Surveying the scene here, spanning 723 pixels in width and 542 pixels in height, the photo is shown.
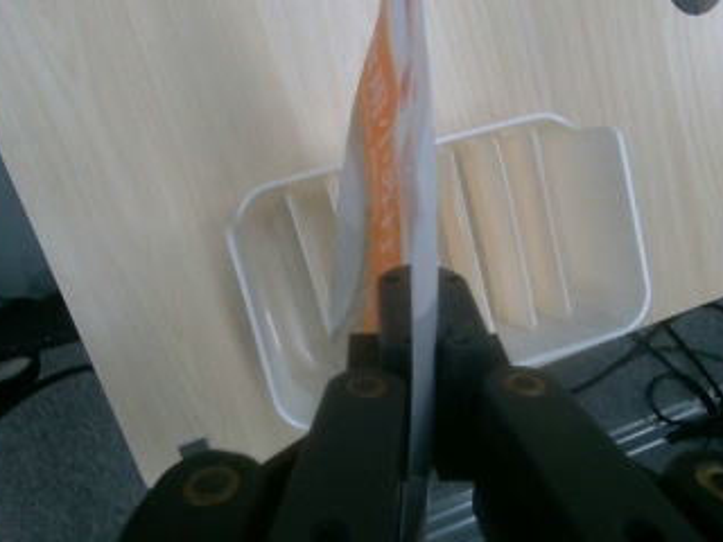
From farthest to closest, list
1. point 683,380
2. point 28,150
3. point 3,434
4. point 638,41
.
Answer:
1. point 683,380
2. point 3,434
3. point 638,41
4. point 28,150

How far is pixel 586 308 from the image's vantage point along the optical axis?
0.34m

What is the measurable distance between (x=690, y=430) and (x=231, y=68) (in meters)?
1.36

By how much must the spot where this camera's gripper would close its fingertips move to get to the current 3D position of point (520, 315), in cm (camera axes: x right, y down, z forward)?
(10.3, 2.5, 23.9)

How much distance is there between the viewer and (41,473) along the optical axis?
3.290 feet

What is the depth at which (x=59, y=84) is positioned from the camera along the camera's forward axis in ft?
1.07

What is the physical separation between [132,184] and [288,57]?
0.457ft

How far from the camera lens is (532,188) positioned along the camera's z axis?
33.4cm

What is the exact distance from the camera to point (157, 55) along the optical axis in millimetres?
331

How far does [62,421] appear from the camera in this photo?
99.2 cm

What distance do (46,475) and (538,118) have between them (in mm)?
1145

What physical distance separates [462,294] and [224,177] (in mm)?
289

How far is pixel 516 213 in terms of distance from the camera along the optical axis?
1.108ft

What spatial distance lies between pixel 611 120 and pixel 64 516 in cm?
121.1

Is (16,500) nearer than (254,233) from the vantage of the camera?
No

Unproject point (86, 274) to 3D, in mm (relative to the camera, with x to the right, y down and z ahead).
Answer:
(-193, 2, 348)

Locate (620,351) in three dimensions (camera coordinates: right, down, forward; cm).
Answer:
(63.2, 19.6, 118.1)

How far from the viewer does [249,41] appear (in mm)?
337

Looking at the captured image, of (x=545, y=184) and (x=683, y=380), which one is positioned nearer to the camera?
(x=545, y=184)

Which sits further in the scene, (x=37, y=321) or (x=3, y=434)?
(x=3, y=434)

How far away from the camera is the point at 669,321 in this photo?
3.911ft

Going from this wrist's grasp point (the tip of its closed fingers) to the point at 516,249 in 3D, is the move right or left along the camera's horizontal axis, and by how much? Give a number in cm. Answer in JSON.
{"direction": "right", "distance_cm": 9.8}

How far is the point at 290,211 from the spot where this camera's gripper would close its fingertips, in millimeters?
254

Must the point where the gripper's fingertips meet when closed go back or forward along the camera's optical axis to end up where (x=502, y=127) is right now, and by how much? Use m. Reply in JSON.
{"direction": "forward", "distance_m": 0.202}

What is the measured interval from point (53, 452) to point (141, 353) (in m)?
0.84

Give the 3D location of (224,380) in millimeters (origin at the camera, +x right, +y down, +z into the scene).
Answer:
(-103, 83, 373)

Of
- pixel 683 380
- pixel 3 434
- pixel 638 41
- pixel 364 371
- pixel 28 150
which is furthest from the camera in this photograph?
pixel 683 380
